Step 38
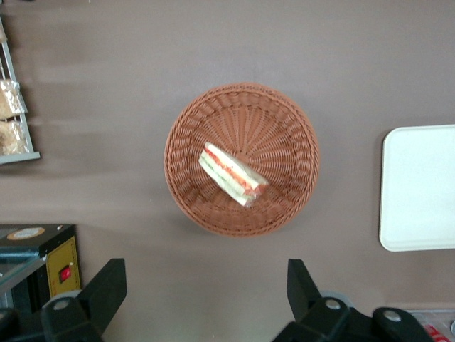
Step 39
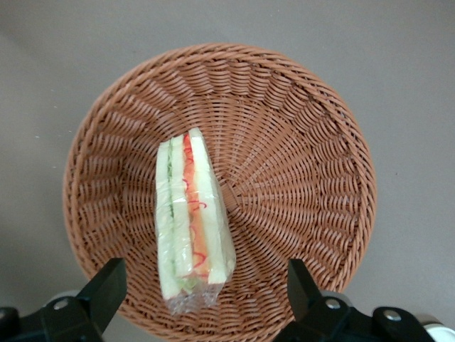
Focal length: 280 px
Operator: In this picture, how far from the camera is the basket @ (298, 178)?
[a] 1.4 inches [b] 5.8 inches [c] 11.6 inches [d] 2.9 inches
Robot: [c]
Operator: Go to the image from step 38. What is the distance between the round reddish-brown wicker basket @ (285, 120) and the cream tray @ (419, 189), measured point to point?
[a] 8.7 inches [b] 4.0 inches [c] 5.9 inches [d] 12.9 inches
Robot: [d]
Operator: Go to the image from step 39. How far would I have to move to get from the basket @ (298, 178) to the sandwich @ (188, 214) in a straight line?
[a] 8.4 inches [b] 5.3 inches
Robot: [b]
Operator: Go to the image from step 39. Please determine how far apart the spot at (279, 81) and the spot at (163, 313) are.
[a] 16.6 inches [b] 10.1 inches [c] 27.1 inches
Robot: [b]
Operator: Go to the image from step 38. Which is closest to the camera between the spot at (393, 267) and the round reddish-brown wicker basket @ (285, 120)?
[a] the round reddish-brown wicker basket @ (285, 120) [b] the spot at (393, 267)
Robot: [a]
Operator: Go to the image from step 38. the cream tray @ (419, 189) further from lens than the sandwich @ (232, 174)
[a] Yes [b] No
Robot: [a]
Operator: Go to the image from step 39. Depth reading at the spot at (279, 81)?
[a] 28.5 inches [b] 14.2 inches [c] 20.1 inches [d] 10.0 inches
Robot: [d]
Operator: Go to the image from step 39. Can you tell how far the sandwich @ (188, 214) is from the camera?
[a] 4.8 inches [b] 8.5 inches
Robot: [b]
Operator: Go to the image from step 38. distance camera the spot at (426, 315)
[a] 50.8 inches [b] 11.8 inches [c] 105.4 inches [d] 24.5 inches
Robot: [d]
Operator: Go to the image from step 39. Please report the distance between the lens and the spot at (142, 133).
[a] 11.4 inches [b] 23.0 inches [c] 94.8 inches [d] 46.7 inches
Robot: [a]
